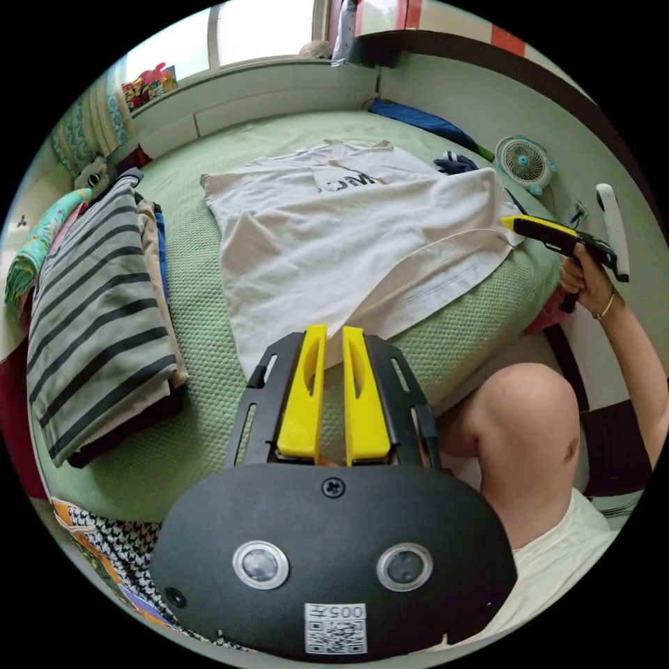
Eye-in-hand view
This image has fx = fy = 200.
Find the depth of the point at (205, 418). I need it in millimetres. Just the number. 197
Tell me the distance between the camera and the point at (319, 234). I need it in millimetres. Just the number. 276
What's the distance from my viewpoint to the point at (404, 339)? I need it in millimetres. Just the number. 230
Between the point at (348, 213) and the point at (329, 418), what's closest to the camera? point at (329, 418)
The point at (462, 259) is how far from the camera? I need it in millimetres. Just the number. 269
